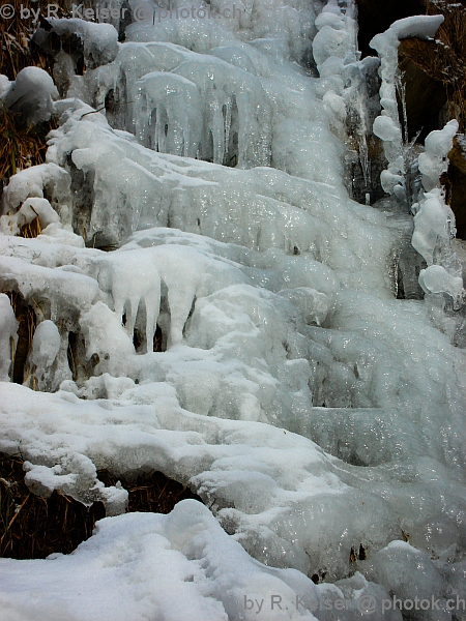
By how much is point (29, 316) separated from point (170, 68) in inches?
102

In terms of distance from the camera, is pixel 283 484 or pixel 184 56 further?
pixel 184 56

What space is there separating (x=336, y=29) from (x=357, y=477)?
15.1ft

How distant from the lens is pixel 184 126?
4.18 metres

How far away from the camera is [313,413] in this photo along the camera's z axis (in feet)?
8.71

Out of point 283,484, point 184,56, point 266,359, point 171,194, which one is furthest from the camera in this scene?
point 184,56

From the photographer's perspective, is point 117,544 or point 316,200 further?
point 316,200

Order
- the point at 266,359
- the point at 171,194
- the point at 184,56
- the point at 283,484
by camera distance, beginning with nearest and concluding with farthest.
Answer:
1. the point at 283,484
2. the point at 266,359
3. the point at 171,194
4. the point at 184,56

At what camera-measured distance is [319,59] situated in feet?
18.2

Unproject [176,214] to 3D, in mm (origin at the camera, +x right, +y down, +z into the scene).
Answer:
(-319, -541, 3518)

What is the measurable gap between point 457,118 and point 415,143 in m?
0.48

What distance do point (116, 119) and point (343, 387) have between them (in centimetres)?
245

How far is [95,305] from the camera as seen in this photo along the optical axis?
264 cm

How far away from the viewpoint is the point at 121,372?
2.54 m

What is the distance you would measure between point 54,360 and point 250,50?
361 cm

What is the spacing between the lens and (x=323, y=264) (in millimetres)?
3674

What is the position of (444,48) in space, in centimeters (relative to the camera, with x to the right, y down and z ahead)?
(167, -207, 491)

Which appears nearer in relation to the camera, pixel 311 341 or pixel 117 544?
pixel 117 544

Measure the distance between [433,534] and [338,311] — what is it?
149 centimetres

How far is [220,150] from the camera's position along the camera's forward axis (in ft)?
14.0

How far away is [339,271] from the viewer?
3.79m

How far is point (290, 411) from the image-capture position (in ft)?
8.60

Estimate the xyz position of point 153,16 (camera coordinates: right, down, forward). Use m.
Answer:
(-0.65, -2.40, 5.07)
